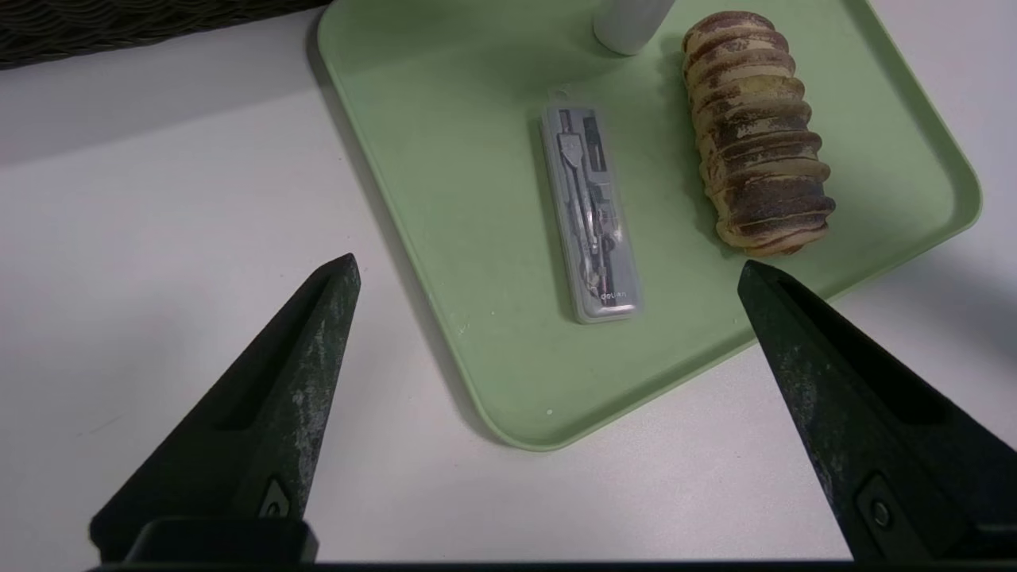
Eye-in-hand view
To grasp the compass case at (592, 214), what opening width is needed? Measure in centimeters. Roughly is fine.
Approximately 3 cm.

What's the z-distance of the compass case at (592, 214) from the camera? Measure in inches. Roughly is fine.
I'd estimate 11 in.

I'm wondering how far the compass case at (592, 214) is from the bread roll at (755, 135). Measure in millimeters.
Around 101 mm, point to point.

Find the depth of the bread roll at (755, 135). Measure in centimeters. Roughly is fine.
Depth: 28 cm.

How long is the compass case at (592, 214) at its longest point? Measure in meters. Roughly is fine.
0.12 m or so.

